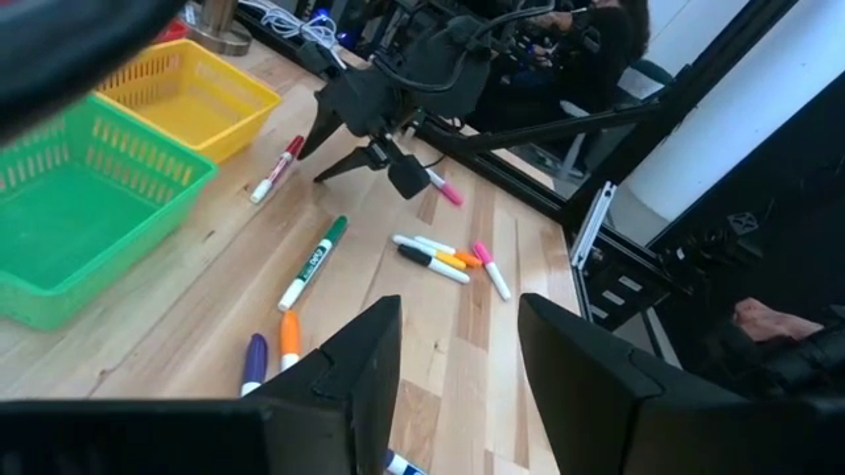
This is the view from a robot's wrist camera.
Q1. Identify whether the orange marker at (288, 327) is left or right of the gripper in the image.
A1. left

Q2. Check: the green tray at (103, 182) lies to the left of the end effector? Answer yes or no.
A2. Yes

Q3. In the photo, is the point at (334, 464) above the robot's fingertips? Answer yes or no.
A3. No

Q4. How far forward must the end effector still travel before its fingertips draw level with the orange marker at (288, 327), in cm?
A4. 17.5

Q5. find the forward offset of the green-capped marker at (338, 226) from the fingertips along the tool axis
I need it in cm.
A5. 30.6

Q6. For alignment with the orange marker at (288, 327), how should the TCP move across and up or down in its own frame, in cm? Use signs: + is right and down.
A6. (-11.1, 11.1)

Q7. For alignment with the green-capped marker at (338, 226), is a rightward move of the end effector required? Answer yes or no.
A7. No

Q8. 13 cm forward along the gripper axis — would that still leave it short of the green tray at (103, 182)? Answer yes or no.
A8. Yes

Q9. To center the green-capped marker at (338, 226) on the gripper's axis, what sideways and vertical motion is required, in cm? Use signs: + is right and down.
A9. (-9.7, 7.5)

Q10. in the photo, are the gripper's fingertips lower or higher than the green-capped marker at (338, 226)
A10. Lower

